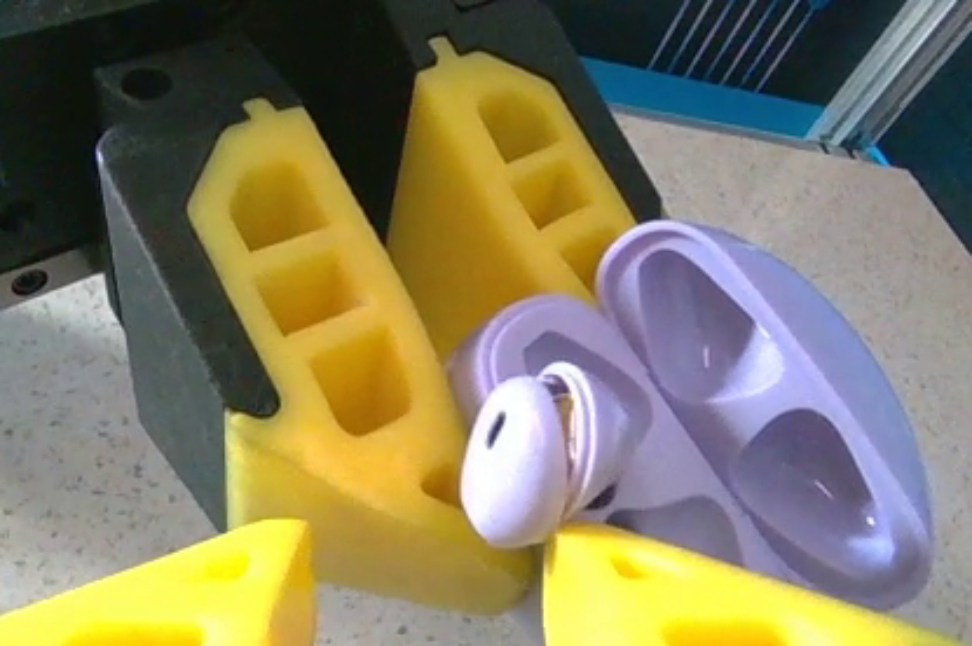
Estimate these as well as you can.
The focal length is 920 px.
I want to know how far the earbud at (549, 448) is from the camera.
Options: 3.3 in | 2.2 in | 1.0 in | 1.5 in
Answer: 3.3 in
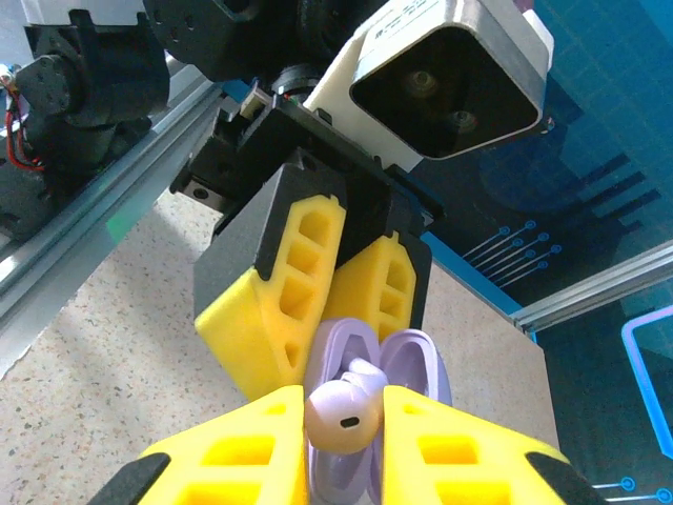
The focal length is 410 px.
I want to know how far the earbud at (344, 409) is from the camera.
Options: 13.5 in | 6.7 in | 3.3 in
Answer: 3.3 in
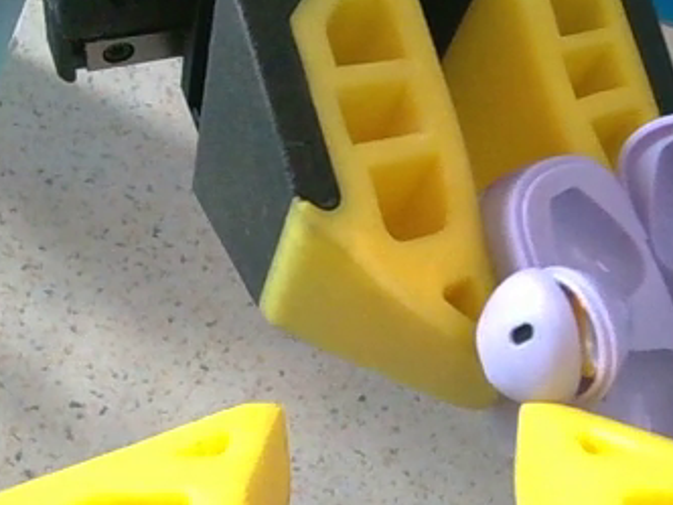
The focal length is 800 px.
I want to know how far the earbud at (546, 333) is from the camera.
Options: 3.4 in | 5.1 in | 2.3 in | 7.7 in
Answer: 3.4 in
